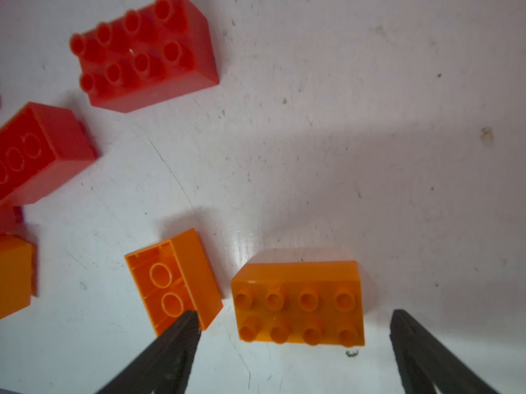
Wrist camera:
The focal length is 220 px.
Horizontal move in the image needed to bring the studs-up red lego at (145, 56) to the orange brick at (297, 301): right.
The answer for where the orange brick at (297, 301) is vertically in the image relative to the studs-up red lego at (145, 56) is down.
